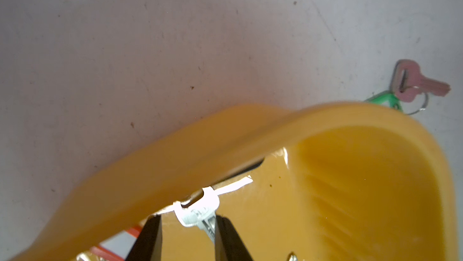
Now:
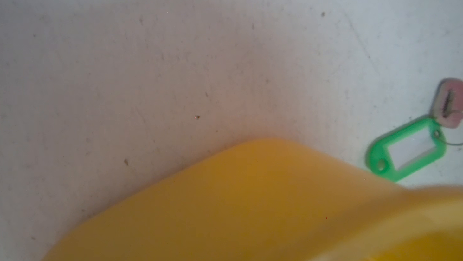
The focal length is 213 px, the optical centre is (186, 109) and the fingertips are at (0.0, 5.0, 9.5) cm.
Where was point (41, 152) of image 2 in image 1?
[61, 114]
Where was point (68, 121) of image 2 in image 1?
[84, 88]
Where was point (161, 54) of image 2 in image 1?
[161, 33]
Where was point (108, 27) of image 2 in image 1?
[119, 10]
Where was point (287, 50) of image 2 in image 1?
[266, 32]
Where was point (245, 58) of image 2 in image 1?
[231, 38]
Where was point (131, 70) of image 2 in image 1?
[137, 46]
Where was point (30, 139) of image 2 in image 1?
[52, 103]
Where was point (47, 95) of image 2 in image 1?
[67, 66]
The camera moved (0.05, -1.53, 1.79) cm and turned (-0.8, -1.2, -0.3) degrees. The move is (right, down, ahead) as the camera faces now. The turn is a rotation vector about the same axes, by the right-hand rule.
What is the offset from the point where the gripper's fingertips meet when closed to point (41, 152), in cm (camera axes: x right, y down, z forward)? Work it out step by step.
In image 1: (61, 114)
Lens distortion: small
Without the rotation = (61, 114) rotated by (0.8, 1.2, 0.3) degrees = (67, 110)
Disparity in y = 110 - 152 = -42 px
Pixels from centre = 110 - 109 = 1 px
Depth = (focal length * move down - pixels from centre * move ahead) / disparity = (213 * (-1.53) - 1 * 1.79) / (-42) = (-325.89 - 1.79) / (-42) = -327.68 / (-42) = 7.8 cm
Right of the camera = (x - centre x) * depth / focal length = (41 - 186) * 7.8 / 213 = -5.3 cm
Down from the camera = (y - centre y) * depth / focal length = (152 - 109) * 7.8 / 213 = 1.6 cm
Offset = (right, down, depth) - fingertips = (-5.3, 1.6, 7.8) - (0.0, 5.0, 9.5) = (-5.3, -3.4, -1.7) cm
Would closing now pinch that exact spot? no
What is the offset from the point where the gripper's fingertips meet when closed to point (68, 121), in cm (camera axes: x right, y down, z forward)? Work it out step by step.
In image 1: (84, 88)
Lens distortion: small
Without the rotation = (84, 88) rotated by (0.8, 1.2, 0.3) degrees = (89, 85)
Disparity in y = 85 - 121 = -36 px
Pixels from centre = 85 - 109 = -24 px
Depth = (focal length * move down - pixels from centre * move ahead) / disparity = (213 * (-1.53) - (-24) * 1.79) / (-36) = (-325.89 - (-42.96)) / (-36) = -282.93 / (-36) = 7.9 cm
Right of the camera = (x - centre x) * depth / focal length = (68 - 186) * 7.9 / 213 = -4.4 cm
Down from the camera = (y - centre y) * depth / focal length = (121 - 109) * 7.9 / 213 = 0.4 cm
Offset = (right, down, depth) - fingertips = (-4.4, 0.4, 7.9) - (0.0, 5.0, 9.5) = (-4.4, -4.6, -1.6) cm
Would closing now pinch that exact spot? no
